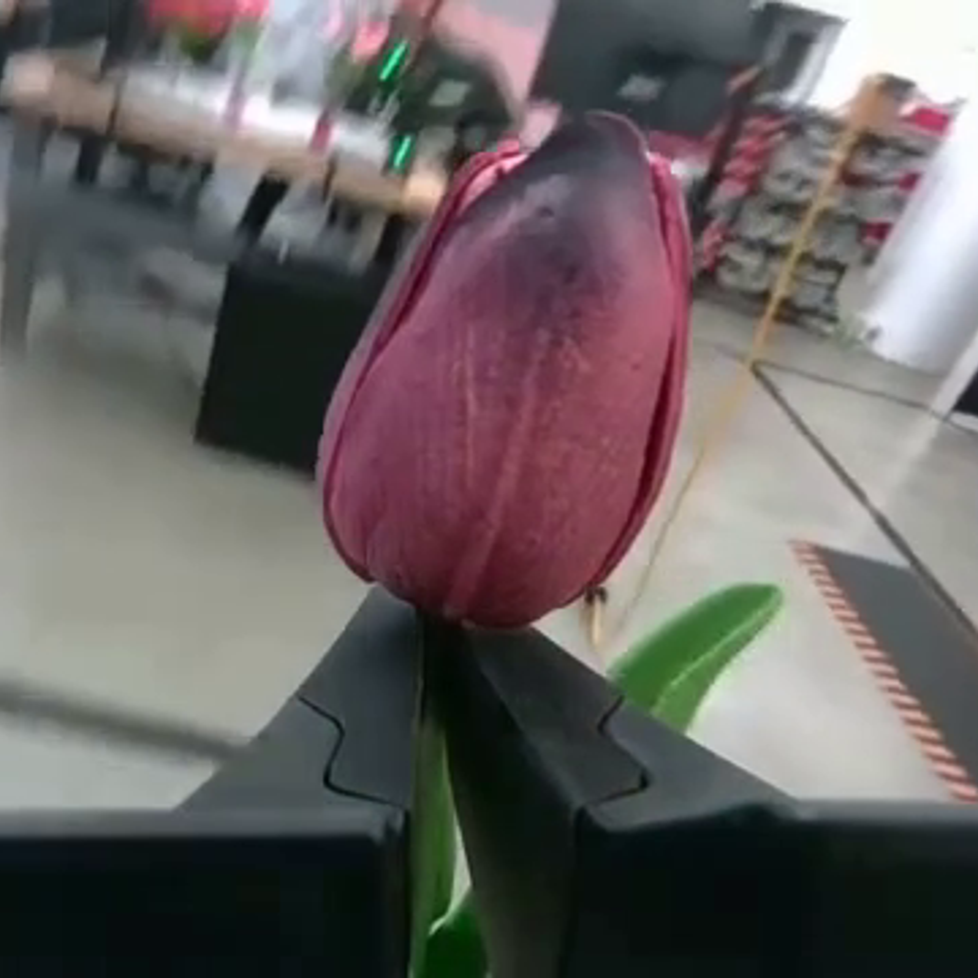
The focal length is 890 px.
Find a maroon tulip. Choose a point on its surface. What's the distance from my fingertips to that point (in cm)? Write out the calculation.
Where the fingertips would meet: at (448, 629), depth ~ 10.9 cm
Maroon tulip: at (503, 419), depth ~ 8.6 cm
Forward = object depth - fingertip depth = 8.6 - 10.9 = -2.3 cm
Right of the fingertips ~ 0.3 cm
Down from the fingertips ~ -2.4 cm
Straight-line distance = sqrt(forward**2 + right**2 + down**2) = sqrt((-2.3)**2 + 0.3**2 + (-2.4)**2) = 3.3 cm
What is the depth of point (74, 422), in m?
2.577
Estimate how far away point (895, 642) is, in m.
2.757
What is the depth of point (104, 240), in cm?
263.2
